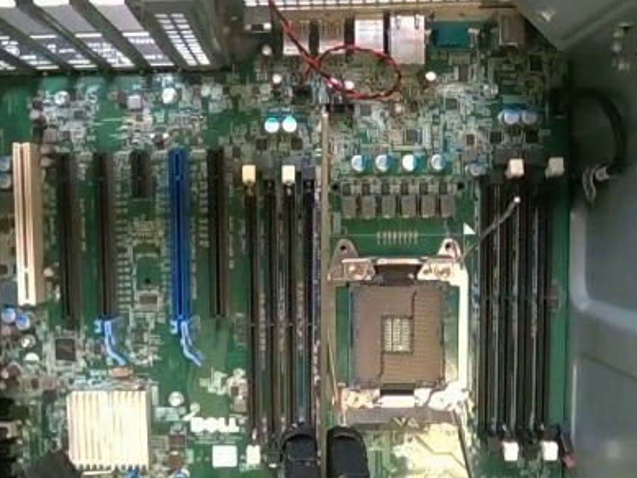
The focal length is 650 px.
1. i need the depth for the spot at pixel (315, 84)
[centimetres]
34.8 centimetres
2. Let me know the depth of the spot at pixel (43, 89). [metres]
0.343 metres
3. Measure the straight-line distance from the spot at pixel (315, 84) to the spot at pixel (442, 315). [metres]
0.142 metres
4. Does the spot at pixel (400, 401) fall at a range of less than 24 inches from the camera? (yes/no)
yes
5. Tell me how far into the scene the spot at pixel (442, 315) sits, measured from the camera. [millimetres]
353 millimetres
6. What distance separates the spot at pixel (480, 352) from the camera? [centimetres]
35.3 centimetres
